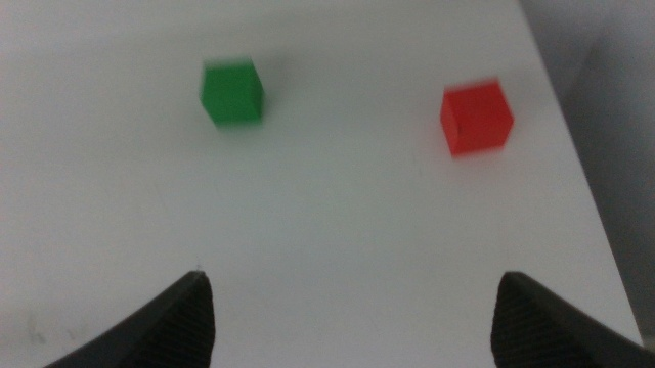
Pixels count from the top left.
(1) For the green cube seen at [232, 92], what's the left/right correction for the gripper? Tell me briefly.
Solution: Roughly 4.2 inches to the left.
(2) For the red cube seen at [476, 117], what's the left/right correction for the gripper? Tell me briefly.
Solution: Roughly 5.2 inches to the right.
(3) Report the distance the red cube seen at [476, 117] lies ahead of the fingertips along the gripper's heading. Tell me briefly.
Solution: Close to 12.8 inches.
(4) What's the approach distance from the fingertips to the green cube seen at [232, 92]? Tell me briefly.
Solution: 15.2 inches.
